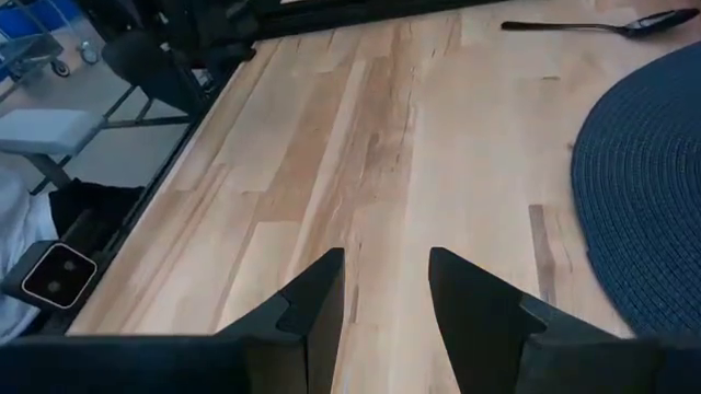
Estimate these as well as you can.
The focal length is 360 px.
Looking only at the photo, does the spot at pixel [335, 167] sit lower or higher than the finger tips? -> Higher.
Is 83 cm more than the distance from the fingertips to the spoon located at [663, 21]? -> Yes.
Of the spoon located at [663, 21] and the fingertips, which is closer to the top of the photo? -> The spoon located at [663, 21].
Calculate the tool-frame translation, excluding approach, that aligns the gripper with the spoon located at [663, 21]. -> 28.6 cm to the right; 9.7 cm up.
